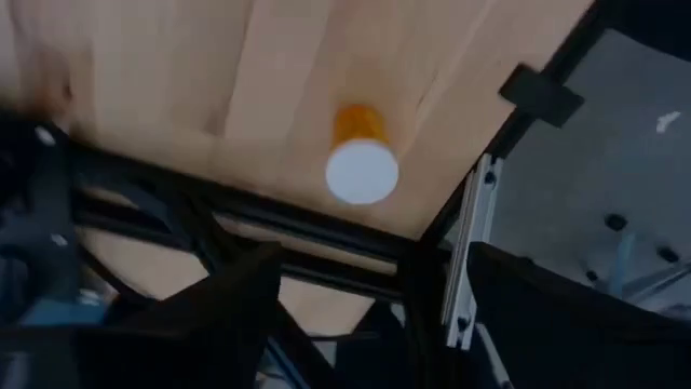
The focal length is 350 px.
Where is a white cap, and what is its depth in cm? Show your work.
Location: (361, 165)
Endpoints: (326, 171), (397, 171)
Size in pixels = 397 − 326 = 71 px
Actual size ≈ 4.4 cm
Depth = focal length × actual size / size in pixels = 350 × 4.4 / 71 = 21.7 cm
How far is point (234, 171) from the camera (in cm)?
29.3
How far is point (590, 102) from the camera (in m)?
0.263
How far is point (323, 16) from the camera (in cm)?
22.4
